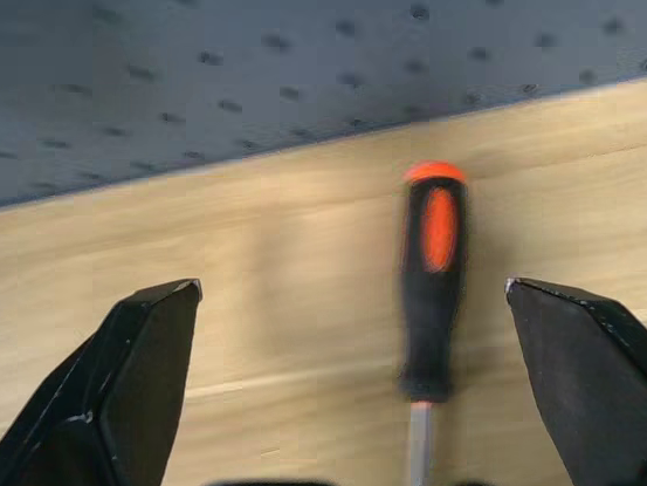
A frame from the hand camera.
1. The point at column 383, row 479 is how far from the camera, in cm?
I'd say 15.9 cm.
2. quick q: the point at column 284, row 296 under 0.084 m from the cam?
No
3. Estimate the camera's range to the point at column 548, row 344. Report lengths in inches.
The point at column 548, row 344 sits about 3.5 in away.
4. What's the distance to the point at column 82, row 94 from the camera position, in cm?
Close to 16.6 cm.
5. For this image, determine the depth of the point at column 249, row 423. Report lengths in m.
It's about 0.175 m away.
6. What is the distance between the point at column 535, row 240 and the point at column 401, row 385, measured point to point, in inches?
It comes to 3.1 in.
